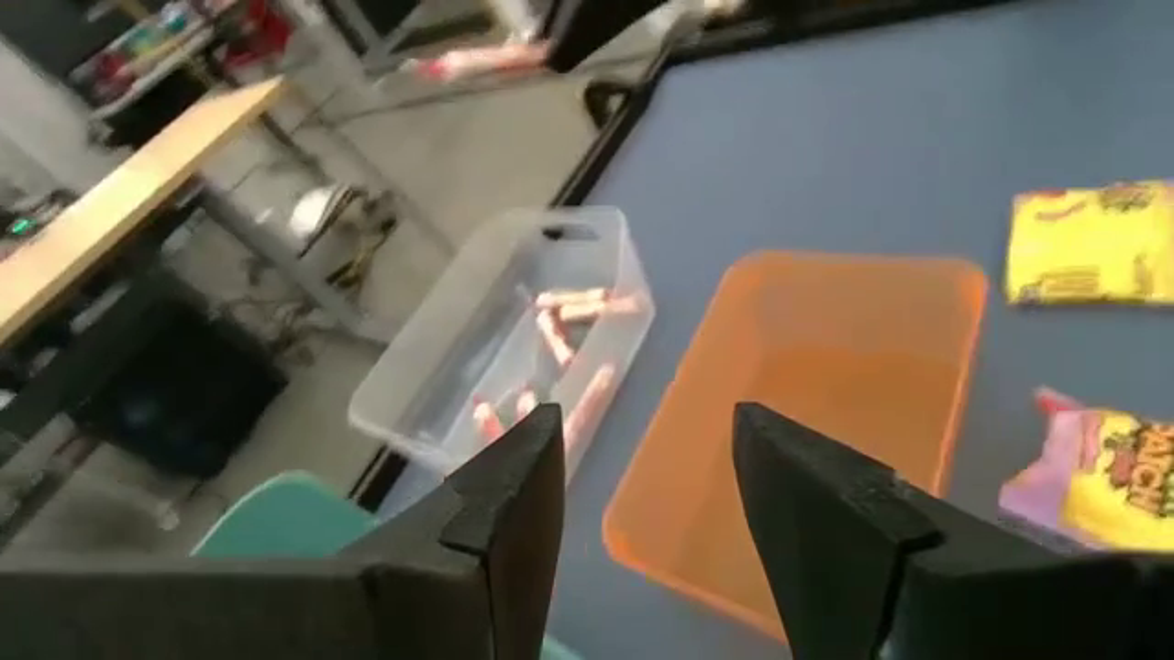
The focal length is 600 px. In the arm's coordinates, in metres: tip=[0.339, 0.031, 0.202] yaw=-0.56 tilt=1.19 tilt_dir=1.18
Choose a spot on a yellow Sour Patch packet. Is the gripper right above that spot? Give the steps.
Yellow Sour Patch packet: pixel (1090, 250)
Going straight down, the gripper lands: below the image
Error right in the image ≈ 0.194 m
Error up in the image ≈ 0.185 m
Image right, in the arm's axes = (cos(yaw), sin(yaw)) = (cos(-0.56), sin(-0.56)) = (0.847, -0.531)
Image up, in the arm's axes = (-sin(yaw), cos(yaw)) = (0.531, 0.847)
Move = error right × image right + error up × image up = 0.194 × (0.847, -0.531) + 0.185 × (0.531, 0.847) = (0.263, 0.054) m
Goal = tip + move = (0.339, 0.031) + (0.263, 0.054) = (0.602, 0.085) m
Distance to move = √(0.263² + 0.054²) = 0.268 m
Lined up (within 0.02 m)? 0.268 ≥ 0.02, so no
